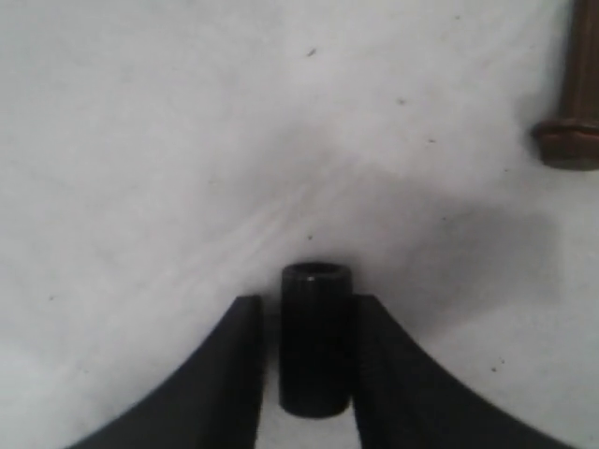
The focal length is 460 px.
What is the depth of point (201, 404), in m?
0.071
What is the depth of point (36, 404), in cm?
12.3
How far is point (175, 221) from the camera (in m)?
0.123
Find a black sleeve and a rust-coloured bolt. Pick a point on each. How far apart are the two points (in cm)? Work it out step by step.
Black sleeve: pixel (316, 337), depth ≈ 10.8 cm
Rust-coloured bolt: pixel (567, 146), depth ≈ 11.2 cm
Difference across the image ≈ 7.5 cm
Depth difference = 11.2 − 10.8 = 0.4 cm
Distance = √(difference across the image² + depth difference²) = √(7.5² + 0.4²) = 7.5 cm
